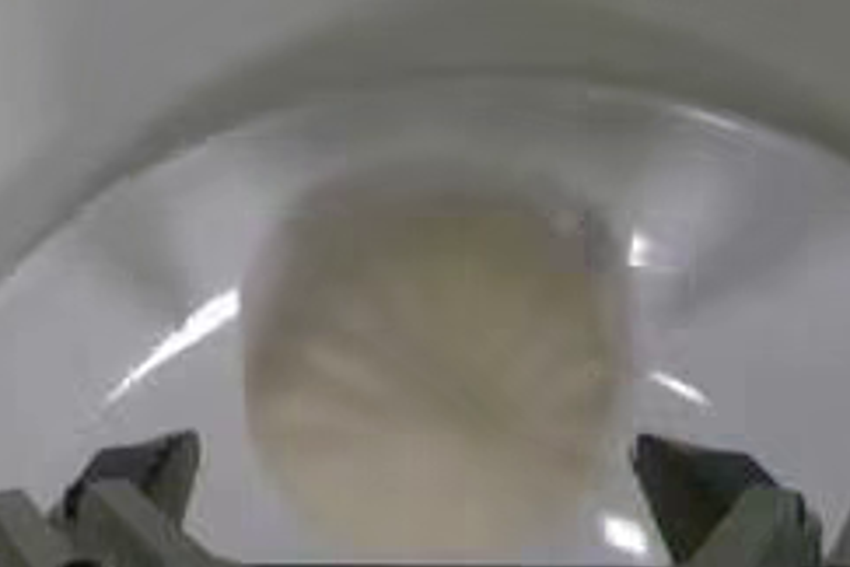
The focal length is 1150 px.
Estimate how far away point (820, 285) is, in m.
0.253
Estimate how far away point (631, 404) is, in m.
0.264
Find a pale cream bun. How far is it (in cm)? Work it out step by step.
Location: (435, 351)
Edges: (246, 371), (617, 371)
Span in the image = 617 - 246 = 371 px
Actual span ~ 8.5 cm
Distance from the camera = focal length * actual span / span in the image = 1150 * 8.5 / 371 = 26.3 cm
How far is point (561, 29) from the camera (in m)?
0.280
